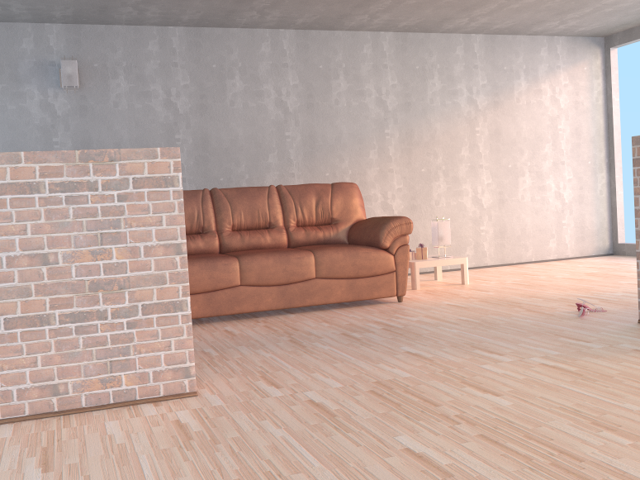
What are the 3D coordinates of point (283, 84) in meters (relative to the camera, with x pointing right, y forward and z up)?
(-0.35, 7.01, 1.49)

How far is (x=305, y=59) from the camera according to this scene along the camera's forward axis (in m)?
7.08

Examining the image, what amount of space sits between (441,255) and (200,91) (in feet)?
8.79

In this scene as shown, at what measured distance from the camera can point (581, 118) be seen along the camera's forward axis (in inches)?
322

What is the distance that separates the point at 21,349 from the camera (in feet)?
9.46

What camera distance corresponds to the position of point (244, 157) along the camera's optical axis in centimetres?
690

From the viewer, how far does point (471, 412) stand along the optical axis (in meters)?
2.64

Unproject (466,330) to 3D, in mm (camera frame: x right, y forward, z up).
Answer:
(853, 4271, -525)

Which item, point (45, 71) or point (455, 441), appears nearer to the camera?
point (455, 441)

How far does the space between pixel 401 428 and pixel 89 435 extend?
1.12m

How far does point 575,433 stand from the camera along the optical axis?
2.35 metres

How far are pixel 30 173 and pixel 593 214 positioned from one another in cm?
686

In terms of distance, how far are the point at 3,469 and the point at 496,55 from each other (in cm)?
674

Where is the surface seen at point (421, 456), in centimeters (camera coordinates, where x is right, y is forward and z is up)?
(31, 223, -66)

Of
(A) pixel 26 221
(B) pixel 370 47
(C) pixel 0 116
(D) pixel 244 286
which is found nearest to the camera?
(A) pixel 26 221

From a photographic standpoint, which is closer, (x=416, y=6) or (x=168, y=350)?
(x=168, y=350)

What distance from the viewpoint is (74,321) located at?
9.66 ft

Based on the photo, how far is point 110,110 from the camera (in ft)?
21.3

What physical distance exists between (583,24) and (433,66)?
1.61 m

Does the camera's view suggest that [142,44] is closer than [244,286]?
No

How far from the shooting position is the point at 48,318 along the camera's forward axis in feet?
9.55

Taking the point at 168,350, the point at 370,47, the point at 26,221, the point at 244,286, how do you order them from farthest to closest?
1. the point at 370,47
2. the point at 244,286
3. the point at 168,350
4. the point at 26,221

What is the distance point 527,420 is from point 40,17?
5.30 metres
